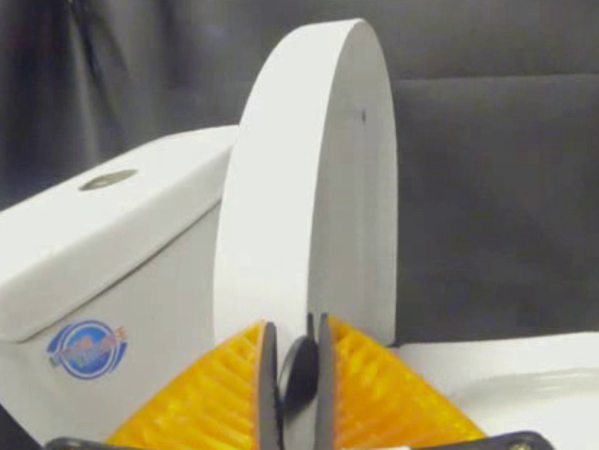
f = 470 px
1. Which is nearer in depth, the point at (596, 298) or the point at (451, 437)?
the point at (451, 437)
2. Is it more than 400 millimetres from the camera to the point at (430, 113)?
yes
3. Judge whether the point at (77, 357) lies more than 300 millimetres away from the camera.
no
